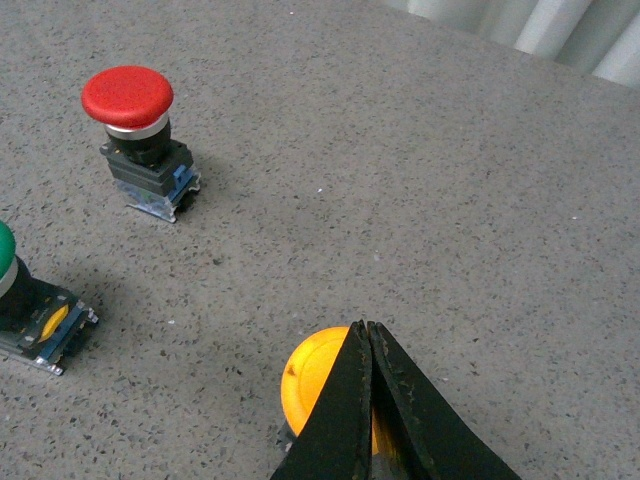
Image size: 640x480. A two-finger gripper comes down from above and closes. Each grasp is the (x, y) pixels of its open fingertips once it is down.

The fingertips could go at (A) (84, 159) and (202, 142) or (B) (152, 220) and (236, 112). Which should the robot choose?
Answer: A

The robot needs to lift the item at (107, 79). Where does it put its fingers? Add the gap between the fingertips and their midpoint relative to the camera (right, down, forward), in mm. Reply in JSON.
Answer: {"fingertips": [[78, 153], [201, 125]], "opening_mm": 61, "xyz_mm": [-91, -54, 202]}

